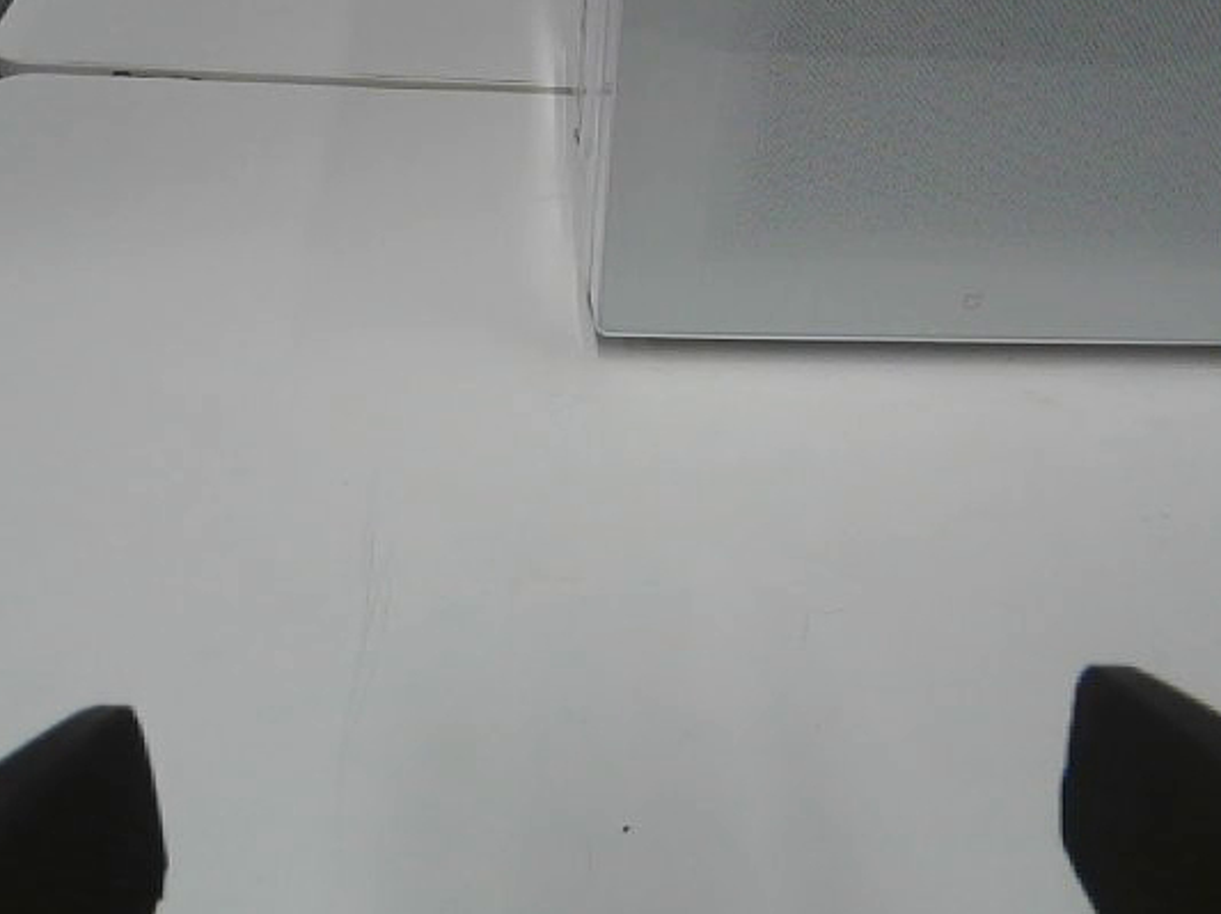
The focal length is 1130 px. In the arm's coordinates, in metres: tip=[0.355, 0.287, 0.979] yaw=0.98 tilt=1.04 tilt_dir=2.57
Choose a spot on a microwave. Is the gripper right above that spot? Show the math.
Microwave: at (967, 150)
Spot straight below the gripper: below the image
Offset right in the image ≈ 0.132 m
Offset up in the image ≈ 0.325 m
Image right, in the arm's axes = (cos(yaw), sin(yaw)) = (cos(0.98), sin(0.98)) = (0.557, 0.830)
Image up, in the arm's axes = (-sin(yaw), cos(yaw)) = (-0.830, 0.557)
Move = offset right * image right + offset up * image up = 0.132 * (0.557, 0.830) + 0.325 * (-0.830, 0.557) = (-0.196, 0.291) m
Target = tip + move = (0.355, 0.287) + (-0.196, 0.291) = (0.159, 0.578) m
Length of the move = sqrt((-0.196)^2 + 0.291^2) = 0.351 m
Lined up (within 0.02 m)? 0.351 >= 0.02, so no
